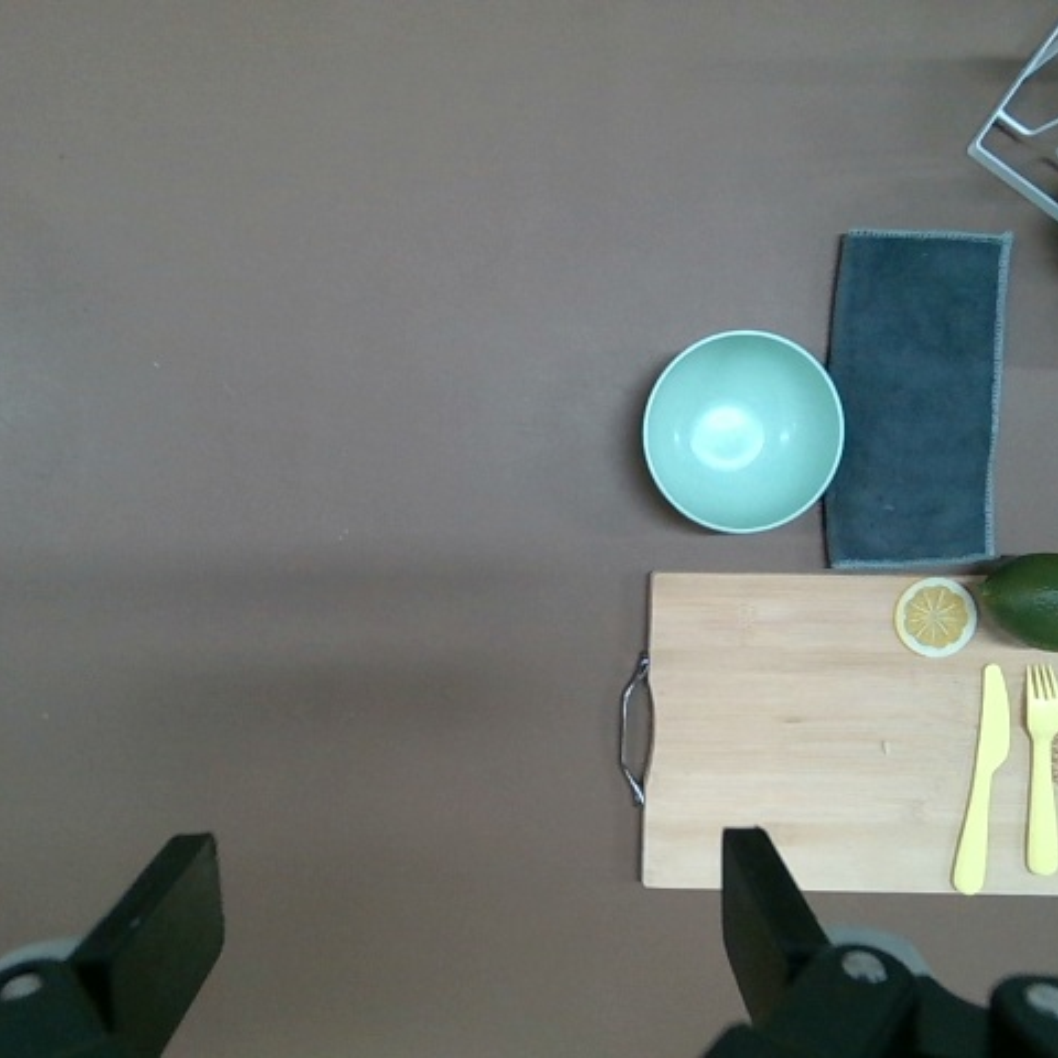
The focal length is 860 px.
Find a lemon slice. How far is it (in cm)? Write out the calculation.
Pixel: (933, 607)
Edges: (895, 618), (975, 618)
Size in the image = 975 − 895 = 80 px
Physical size ≈ 5.7 cm
Distance = focal length × physical size / size in the image = 860 × 5.7 / 80 = 61.3 cm
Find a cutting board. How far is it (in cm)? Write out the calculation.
Pixel: (801, 726)
Edges: (867, 891), (873, 576)
Size in the image = √((873 − 867)² + (891 − 576)²) = 315 px
Physical size ≈ 23.6 cm
Distance = focal length × physical size / size in the image = 860 × 23.6 / 315 = 64.4 cm
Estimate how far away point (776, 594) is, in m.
0.613
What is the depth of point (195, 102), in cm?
59.8
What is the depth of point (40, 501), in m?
0.623
